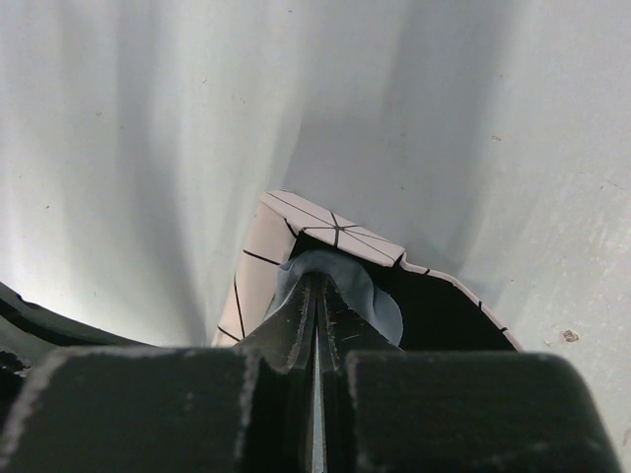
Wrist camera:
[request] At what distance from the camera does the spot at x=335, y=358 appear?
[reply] 72 millimeters
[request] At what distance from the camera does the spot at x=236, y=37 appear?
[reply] 146 millimeters
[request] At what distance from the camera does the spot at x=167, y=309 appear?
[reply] 196 millimeters
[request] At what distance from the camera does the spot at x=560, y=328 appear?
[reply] 123 millimeters
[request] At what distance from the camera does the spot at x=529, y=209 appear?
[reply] 119 millimeters
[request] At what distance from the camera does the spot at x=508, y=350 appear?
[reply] 130 millimeters
